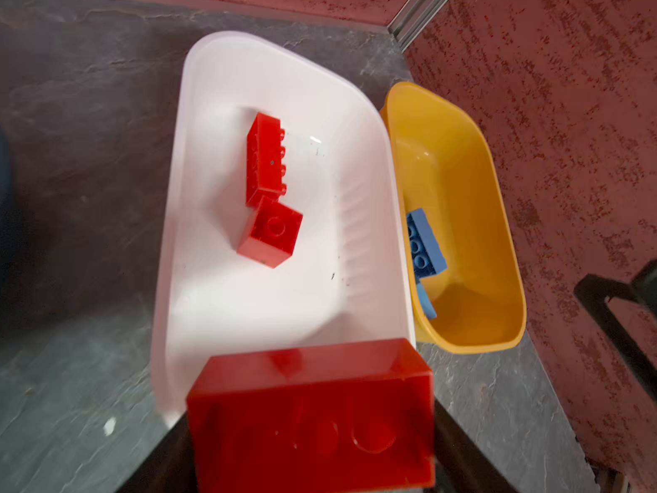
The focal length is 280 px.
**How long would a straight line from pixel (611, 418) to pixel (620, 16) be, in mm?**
492

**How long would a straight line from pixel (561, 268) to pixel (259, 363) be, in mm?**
496

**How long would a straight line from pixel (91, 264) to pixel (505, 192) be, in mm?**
513

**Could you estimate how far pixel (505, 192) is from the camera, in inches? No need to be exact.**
18

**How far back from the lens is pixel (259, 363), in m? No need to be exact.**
0.08

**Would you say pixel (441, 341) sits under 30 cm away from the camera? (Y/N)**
Y

